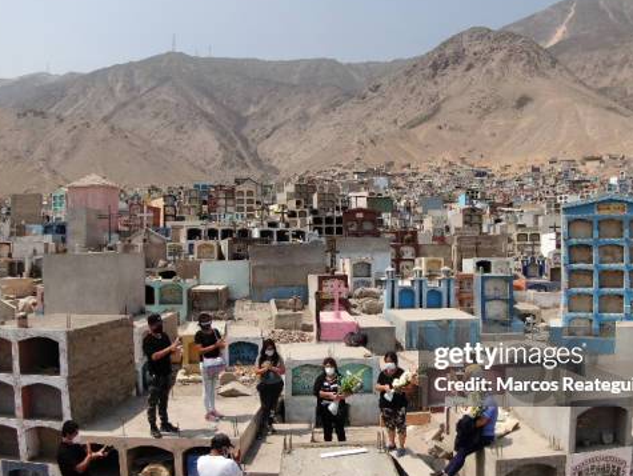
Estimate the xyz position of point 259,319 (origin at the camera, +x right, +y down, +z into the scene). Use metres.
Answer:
(-2.68, 3.81, 33.11)

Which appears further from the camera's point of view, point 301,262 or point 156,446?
point 301,262

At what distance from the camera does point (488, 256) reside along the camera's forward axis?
1895 inches

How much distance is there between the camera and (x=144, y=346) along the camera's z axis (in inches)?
498

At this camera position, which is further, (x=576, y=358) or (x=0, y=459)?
(x=576, y=358)

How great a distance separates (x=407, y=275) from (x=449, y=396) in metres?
24.8

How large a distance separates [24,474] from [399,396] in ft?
32.1

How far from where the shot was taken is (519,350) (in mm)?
20585

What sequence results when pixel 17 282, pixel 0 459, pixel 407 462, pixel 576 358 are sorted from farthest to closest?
1. pixel 17 282
2. pixel 576 358
3. pixel 0 459
4. pixel 407 462

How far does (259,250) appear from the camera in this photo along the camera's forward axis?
38598mm

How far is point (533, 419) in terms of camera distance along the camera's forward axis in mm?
17429

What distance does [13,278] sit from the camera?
40544 millimetres

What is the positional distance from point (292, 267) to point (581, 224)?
49.9 feet

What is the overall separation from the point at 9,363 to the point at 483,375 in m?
12.8

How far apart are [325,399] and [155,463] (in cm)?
473

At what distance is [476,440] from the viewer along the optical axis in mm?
14676

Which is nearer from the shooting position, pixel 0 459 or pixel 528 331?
pixel 0 459

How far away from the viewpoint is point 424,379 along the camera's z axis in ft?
73.8

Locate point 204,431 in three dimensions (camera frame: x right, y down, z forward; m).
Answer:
(-2.38, 4.12, 15.02)

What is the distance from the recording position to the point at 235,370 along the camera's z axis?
76.7 feet

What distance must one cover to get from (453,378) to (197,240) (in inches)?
1169

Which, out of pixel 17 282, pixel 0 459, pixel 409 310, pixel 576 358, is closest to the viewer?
pixel 0 459

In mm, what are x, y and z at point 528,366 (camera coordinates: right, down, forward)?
(5971, 3605, 19589)
